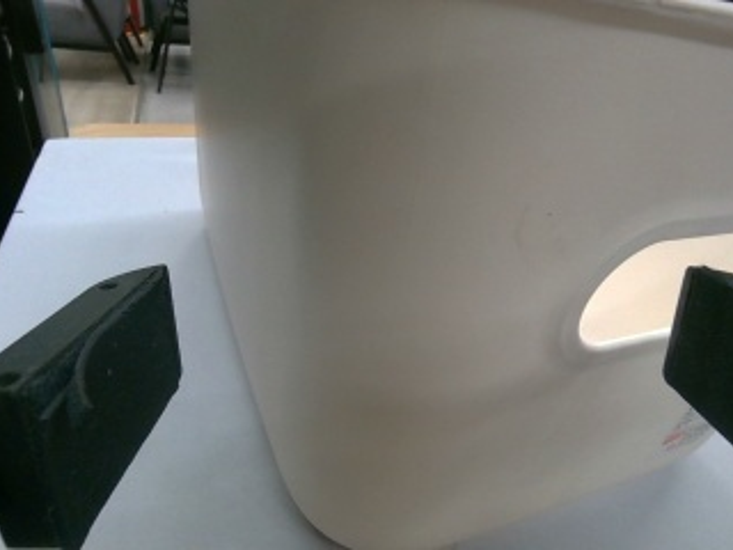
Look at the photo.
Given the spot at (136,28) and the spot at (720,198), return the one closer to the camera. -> The spot at (720,198) is closer.
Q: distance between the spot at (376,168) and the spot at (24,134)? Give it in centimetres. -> Around 131.3 cm.
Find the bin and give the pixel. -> (479,230)
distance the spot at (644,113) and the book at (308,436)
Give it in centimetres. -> I don't see any book in this image.
